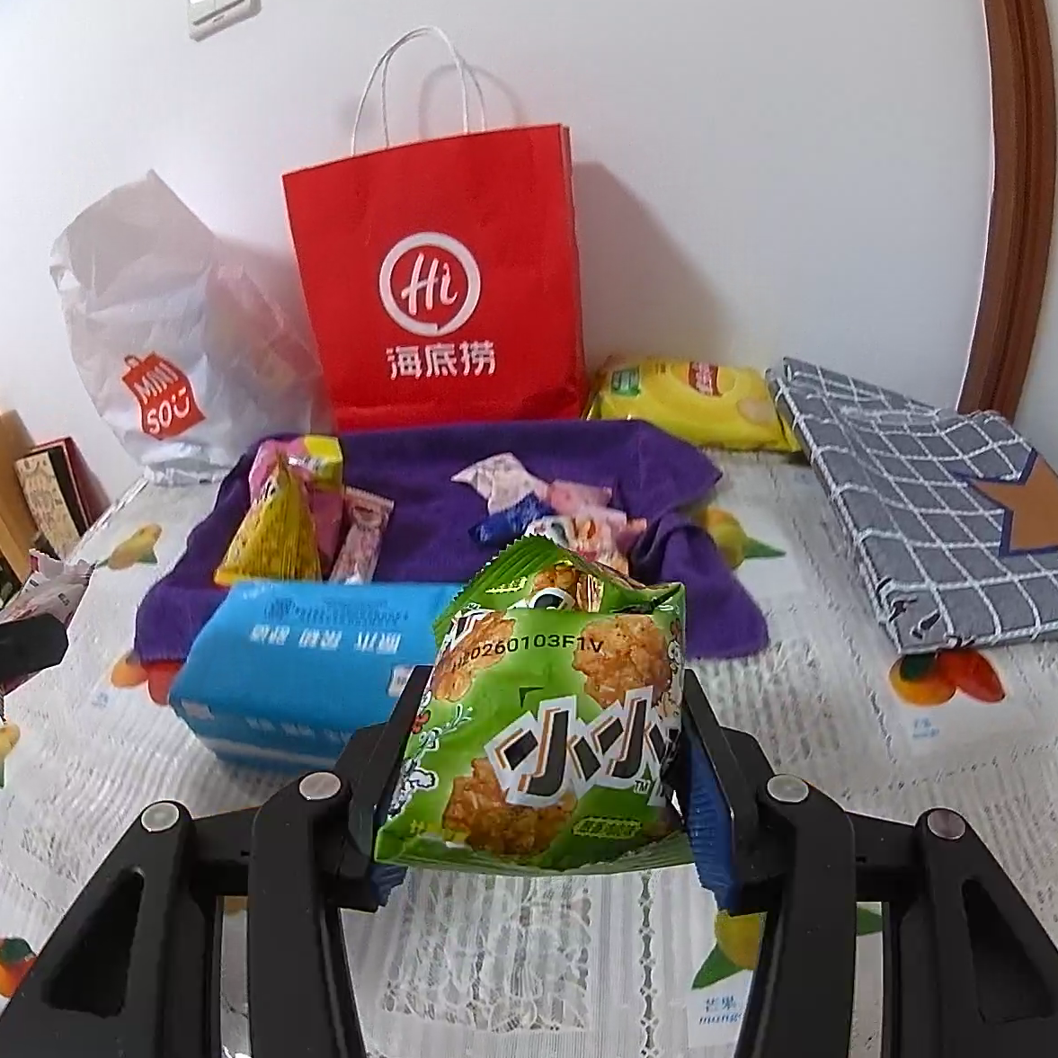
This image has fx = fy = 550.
If the image were flipped top-to-bottom, would the green snack packet located at (x=550, y=710) lie to the right or left of the blue tissue pack?
A) right
B) left
A

To help someone find the blue tissue pack, should I tell them to look left of the yellow packet located at (x=700, y=402) in the image?
A) yes
B) no
A

If y increases upward from the bottom of the image, is the y of the green snack packet located at (x=550, y=710) minus the y of the yellow packet located at (x=700, y=402) negative or positive?
A) negative
B) positive
A

If the image is revealed gradually from the bottom up, which of the blue tissue pack or the yellow packet located at (x=700, y=402) appears first?
A) the blue tissue pack
B) the yellow packet
A

If a portrait-mode effect kept the foreground crisp and blurred the background, which of the blue tissue pack or the green snack packet located at (x=550, y=710) would end up sharper?
A) the green snack packet
B) the blue tissue pack
A

